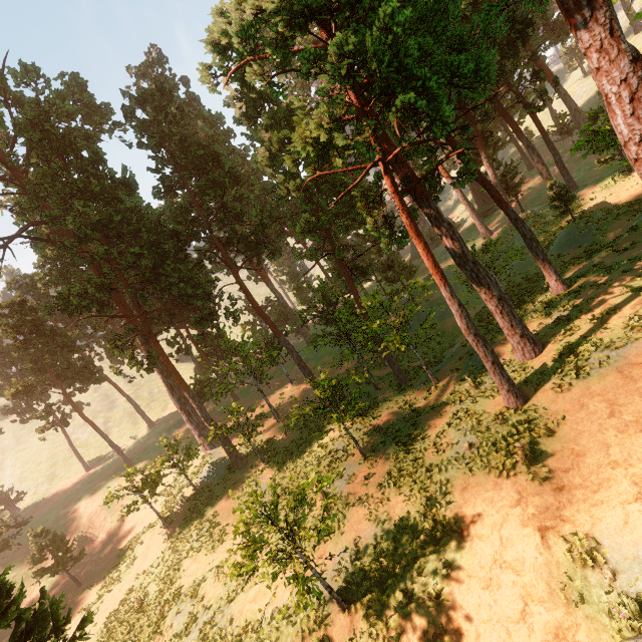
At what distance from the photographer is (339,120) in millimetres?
13141

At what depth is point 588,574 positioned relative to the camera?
807cm

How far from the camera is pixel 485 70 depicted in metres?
10.2

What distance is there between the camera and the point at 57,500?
141 feet

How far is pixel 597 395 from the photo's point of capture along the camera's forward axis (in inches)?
451

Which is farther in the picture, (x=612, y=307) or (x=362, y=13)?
(x=612, y=307)

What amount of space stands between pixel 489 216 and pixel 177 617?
50.6m

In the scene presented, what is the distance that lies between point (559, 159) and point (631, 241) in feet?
58.8

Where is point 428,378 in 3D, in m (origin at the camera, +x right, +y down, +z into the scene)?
(7.54, 4.03, 22.45)

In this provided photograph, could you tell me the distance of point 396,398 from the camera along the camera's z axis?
22.9 m

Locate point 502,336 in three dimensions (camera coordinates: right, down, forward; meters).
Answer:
(10.87, 0.93, 19.27)

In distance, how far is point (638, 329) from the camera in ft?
40.9

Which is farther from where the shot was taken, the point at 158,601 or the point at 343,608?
the point at 158,601

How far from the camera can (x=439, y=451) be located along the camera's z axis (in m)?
14.6

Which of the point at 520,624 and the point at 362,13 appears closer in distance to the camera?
the point at 520,624

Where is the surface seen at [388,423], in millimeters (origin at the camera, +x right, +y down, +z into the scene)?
(4206, 6386, 19938)

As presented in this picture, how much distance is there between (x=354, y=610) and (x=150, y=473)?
2025 cm

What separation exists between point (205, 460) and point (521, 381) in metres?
26.8

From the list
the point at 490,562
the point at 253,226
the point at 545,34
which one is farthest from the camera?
the point at 545,34

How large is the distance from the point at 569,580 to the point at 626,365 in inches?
304

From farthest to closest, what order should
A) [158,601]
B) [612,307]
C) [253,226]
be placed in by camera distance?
[253,226], [158,601], [612,307]

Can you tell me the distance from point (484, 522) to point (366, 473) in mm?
6860

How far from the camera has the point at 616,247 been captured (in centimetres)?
1877
